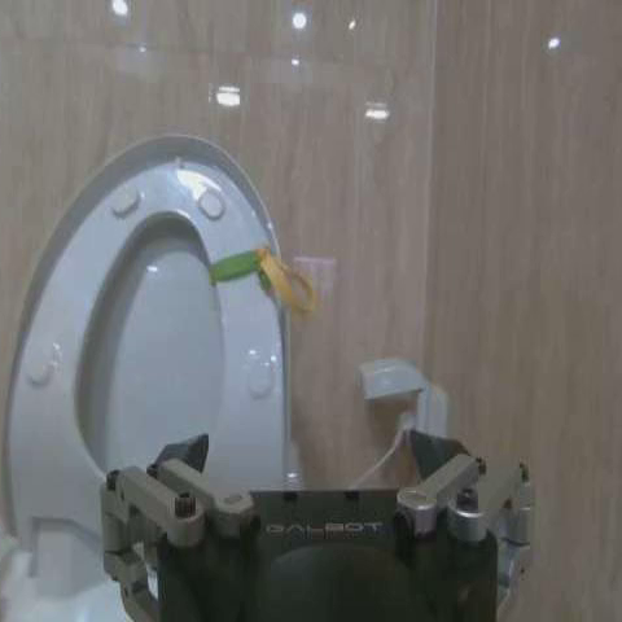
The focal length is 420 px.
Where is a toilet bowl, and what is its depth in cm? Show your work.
Location: (143, 357)
Edge pixels: (13, 367), (285, 367)
Apparent span = 285 − 13 = 272 px
Actual span ≈ 37.2 cm
Depth = focal length × actual span ÷ apparent span = 420 × 37.2 ÷ 272 = 57.4 cm
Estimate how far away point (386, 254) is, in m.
0.888
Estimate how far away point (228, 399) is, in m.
0.535
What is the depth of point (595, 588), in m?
0.388
